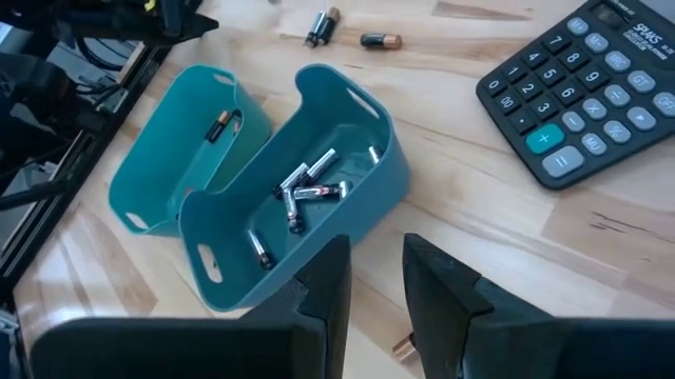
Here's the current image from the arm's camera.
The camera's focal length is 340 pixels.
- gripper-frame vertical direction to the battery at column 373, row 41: up
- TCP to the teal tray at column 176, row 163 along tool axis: 36 cm
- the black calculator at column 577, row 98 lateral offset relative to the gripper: 15 cm right
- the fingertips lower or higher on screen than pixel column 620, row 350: higher
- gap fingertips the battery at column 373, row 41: 33 cm
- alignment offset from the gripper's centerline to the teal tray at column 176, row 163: 24 cm left, 7 cm down
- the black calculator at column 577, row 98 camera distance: 24 cm
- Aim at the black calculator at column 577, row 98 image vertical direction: up
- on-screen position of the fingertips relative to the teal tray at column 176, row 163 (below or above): below
